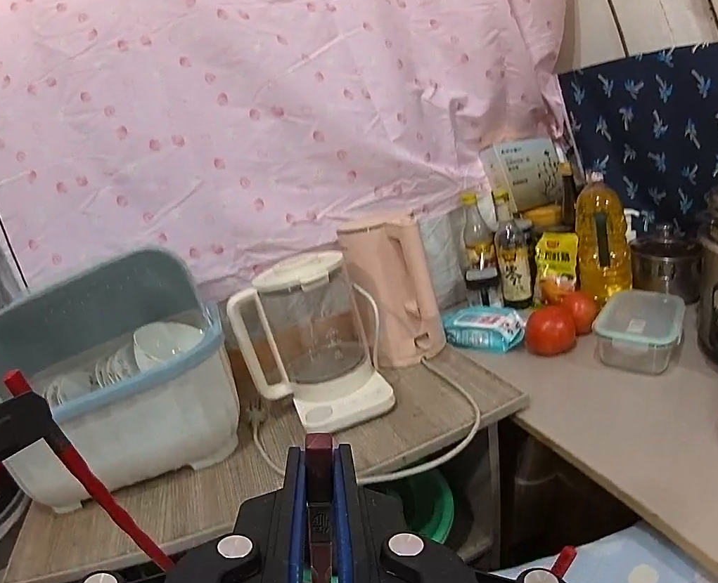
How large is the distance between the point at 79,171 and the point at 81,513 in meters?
0.573

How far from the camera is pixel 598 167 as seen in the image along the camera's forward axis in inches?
38.30

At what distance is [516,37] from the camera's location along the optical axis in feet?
2.778

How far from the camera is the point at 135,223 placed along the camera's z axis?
0.694 metres

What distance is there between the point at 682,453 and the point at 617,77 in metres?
0.805

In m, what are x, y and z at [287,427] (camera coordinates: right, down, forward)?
(-0.105, 0.202, 0.623)

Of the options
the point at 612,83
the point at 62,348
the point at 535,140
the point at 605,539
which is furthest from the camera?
the point at 535,140

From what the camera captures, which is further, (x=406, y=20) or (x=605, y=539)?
(x=406, y=20)

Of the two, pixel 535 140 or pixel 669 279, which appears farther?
pixel 535 140

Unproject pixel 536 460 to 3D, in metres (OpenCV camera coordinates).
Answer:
(0.332, 0.296, 0.709)

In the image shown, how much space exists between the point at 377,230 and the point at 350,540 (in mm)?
604

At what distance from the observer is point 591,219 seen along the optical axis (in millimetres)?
711

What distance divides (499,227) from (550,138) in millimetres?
343

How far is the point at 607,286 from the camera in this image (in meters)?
0.729

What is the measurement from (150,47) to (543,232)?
2.731 feet

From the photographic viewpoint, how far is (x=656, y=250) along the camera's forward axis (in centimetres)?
73.3

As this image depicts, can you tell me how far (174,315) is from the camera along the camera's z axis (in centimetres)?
68.7

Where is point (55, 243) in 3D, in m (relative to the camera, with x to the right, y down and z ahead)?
(-0.534, -0.106, 0.644)

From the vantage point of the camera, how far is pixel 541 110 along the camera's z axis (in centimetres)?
97.5

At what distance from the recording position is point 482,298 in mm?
875

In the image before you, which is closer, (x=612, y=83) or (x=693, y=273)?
(x=693, y=273)

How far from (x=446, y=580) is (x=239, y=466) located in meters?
0.557

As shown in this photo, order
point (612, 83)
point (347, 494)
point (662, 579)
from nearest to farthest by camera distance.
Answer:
point (347, 494) → point (662, 579) → point (612, 83)
